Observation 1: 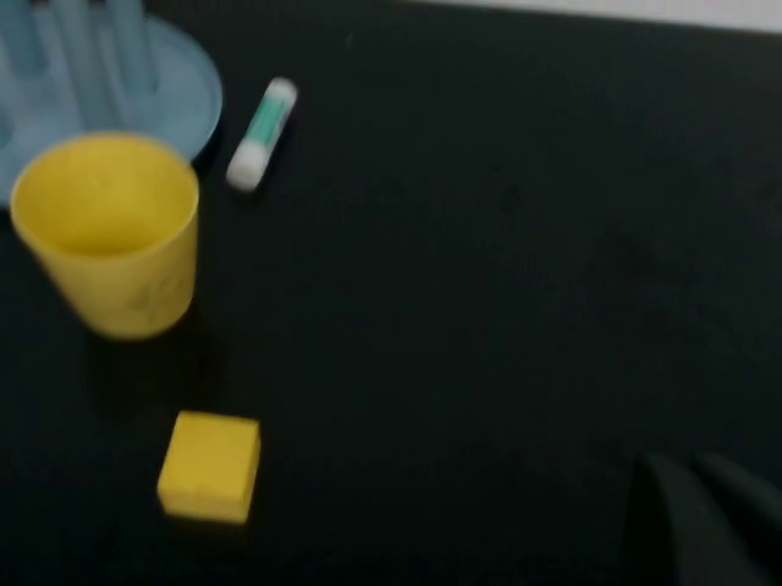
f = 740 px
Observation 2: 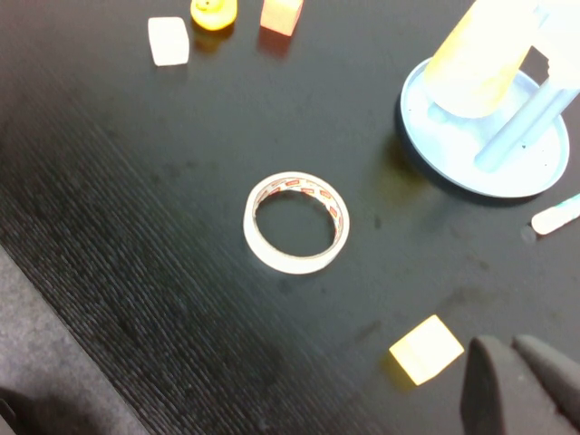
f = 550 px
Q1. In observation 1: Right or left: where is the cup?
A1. Left

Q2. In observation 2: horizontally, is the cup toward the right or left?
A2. Right

